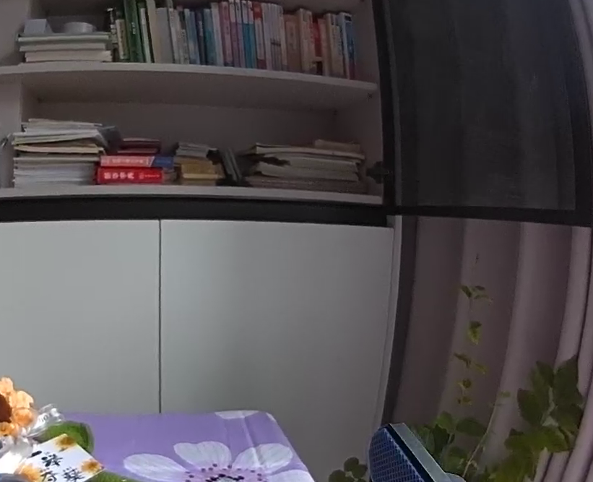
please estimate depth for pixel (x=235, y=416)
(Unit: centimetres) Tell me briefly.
About 65.6 cm.
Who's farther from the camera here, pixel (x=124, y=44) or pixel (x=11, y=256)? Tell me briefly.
Pixel (x=124, y=44) is further away.
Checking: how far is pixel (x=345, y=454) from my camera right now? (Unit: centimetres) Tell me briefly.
That's 99.5 cm.
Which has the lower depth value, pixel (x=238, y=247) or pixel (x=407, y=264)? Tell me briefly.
It's pixel (x=238, y=247).
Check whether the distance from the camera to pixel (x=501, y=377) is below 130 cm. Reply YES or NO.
YES
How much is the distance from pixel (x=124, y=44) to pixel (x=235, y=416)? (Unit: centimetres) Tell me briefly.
approx 83.8 cm
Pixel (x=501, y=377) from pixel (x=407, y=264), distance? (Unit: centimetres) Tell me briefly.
37.1 cm or so.
